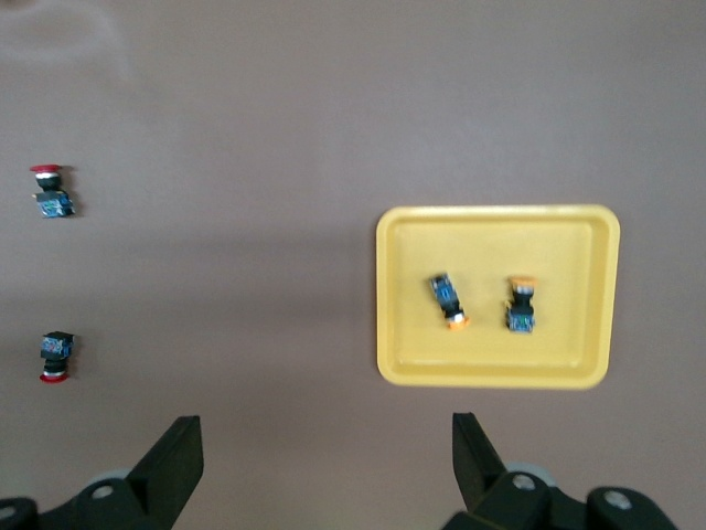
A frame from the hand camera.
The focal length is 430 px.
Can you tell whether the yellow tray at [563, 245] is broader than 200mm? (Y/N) Y.
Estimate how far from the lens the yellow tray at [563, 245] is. Roughly 61.4cm.
